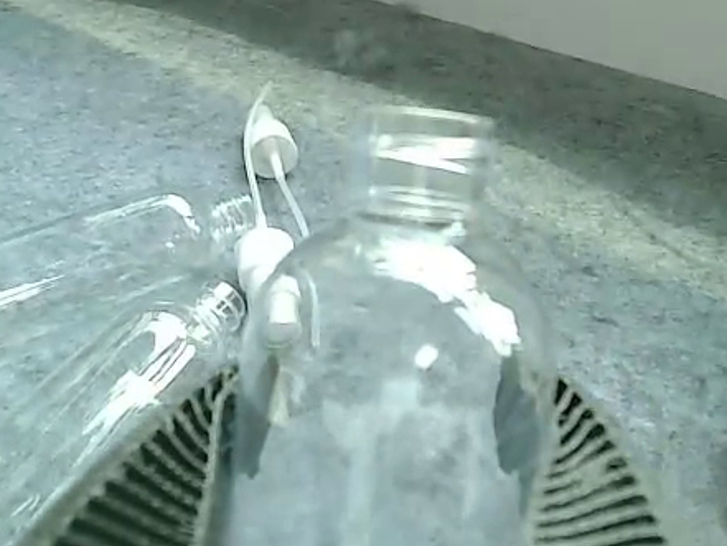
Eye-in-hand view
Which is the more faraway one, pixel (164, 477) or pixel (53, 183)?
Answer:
Pixel (53, 183)
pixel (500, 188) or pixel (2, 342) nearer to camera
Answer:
Pixel (2, 342)
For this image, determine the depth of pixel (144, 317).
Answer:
275 millimeters
